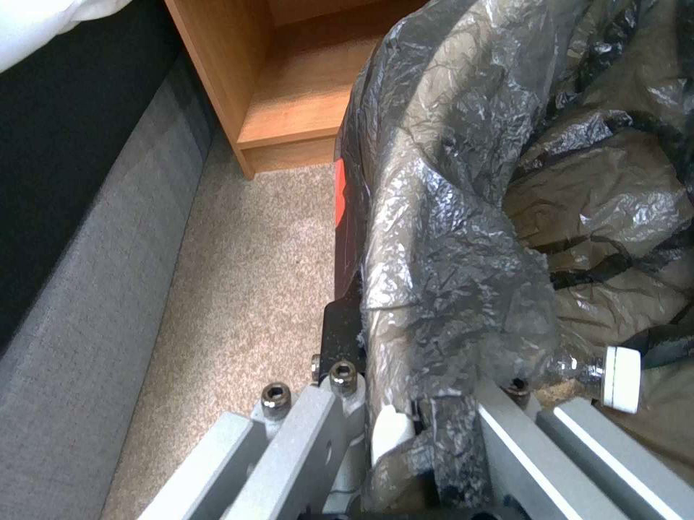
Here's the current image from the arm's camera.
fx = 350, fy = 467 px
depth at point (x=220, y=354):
0.519 m
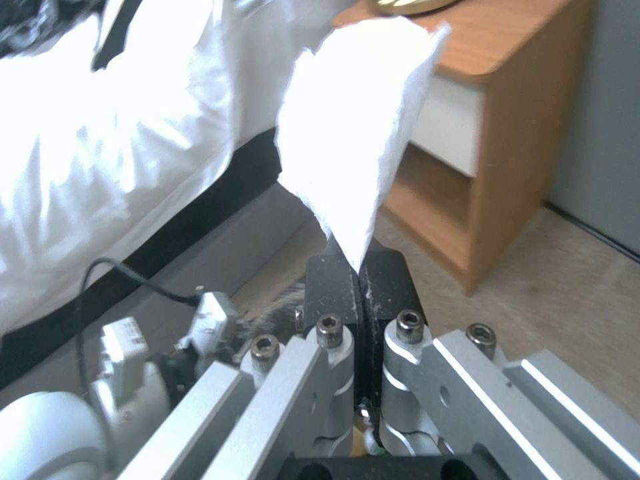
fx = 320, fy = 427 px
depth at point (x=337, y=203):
0.125 m
